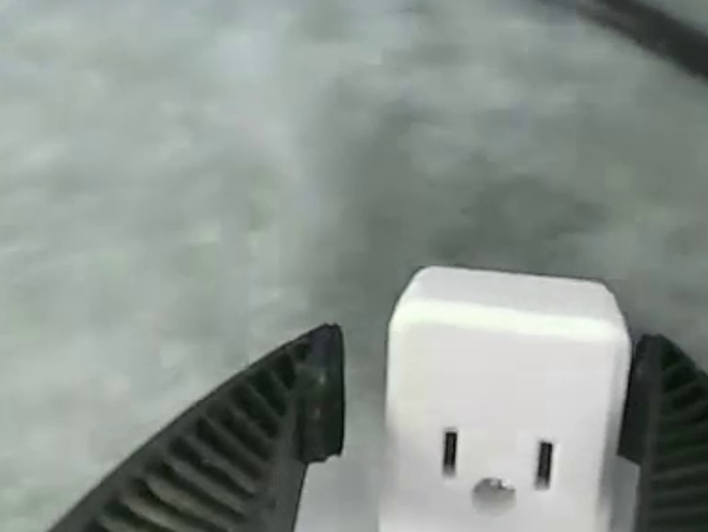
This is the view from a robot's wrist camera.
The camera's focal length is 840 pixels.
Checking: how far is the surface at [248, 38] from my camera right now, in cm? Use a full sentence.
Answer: From the lens, the surface at [248, 38] is about 12.5 cm away.
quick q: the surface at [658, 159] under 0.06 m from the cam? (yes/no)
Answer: no
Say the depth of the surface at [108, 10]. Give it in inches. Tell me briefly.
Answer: The surface at [108, 10] is at a depth of 5.0 in.
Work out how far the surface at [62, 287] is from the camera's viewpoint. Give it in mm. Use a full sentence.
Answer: In this image, the depth of the surface at [62, 287] is roughly 135 mm.
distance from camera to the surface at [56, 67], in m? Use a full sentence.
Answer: The distance from the camera to the surface at [56, 67] is 0.129 m.
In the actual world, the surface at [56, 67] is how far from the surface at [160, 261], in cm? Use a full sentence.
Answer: The actual distance between the surface at [56, 67] and the surface at [160, 261] is close to 3.3 cm.
